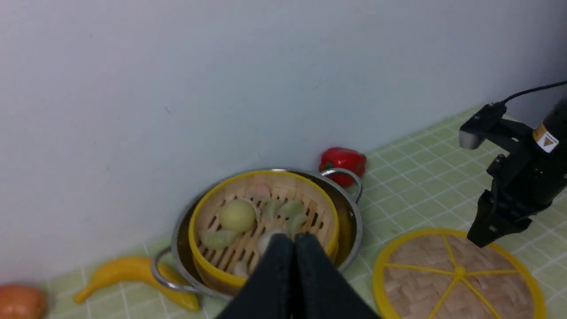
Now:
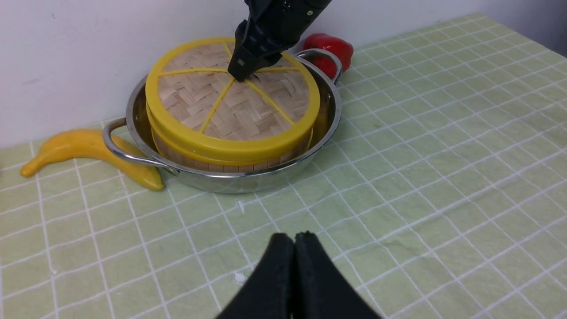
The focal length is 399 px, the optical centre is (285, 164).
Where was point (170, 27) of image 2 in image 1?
[203, 158]
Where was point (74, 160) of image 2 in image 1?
[120, 284]
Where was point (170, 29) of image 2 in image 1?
[203, 160]
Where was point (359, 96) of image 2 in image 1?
[375, 200]
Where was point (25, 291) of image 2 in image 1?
out of view
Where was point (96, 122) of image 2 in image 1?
[140, 245]
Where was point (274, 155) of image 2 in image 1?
hidden
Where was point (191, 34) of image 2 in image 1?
[221, 161]
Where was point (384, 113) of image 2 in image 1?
[400, 217]
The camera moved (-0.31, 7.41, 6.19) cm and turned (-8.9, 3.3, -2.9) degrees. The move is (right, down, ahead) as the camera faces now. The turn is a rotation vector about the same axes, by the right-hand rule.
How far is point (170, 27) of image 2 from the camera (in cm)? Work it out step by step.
Same point in image 1: (203, 158)
Lens distortion: small
Corrected for the turn = (203, 158) rotated by (8.9, -3.3, 2.9) degrees = (179, 90)
Parallax in y = 90 − 27 = 63 px
Pixels from centre = 90 − 164 = -74 px
Depth = (focal length × move down − pixels from centre × move ahead) ÷ parallax = (399 × 7.41 − (-74) × 6.19) ÷ 63 = (2956.59 − (-458.06)) ÷ 63 = 3414.65 ÷ 63 = 54.2 cm
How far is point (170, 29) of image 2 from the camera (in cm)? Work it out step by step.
Same point in image 1: (203, 160)
Lens distortion: small
Corrected for the turn = (203, 160) rotated by (8.9, -3.3, 2.9) degrees = (179, 92)
Parallax in y = 92 − 29 = 63 px
Pixels from centre = 92 − 164 = -72 px
Depth = (focal length × move down − pixels from centre × move ahead) ÷ parallax = (399 × 7.41 − (-72) × 6.19) ÷ 63 = (2956.59 − (-445.68)) ÷ 63 = 3402.27 ÷ 63 = 54.0 cm
